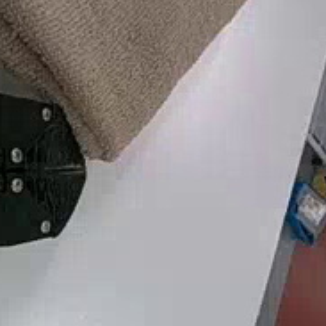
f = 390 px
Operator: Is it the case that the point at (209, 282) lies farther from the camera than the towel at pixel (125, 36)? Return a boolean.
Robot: True
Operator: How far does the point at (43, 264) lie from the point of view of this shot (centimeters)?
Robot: 22 centimeters.
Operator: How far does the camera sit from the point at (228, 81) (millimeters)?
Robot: 317 millimeters.
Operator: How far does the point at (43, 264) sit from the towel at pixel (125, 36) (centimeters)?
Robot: 13 centimeters.
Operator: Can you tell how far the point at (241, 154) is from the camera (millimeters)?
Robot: 329 millimeters.
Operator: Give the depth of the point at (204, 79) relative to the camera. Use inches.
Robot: 12 inches.
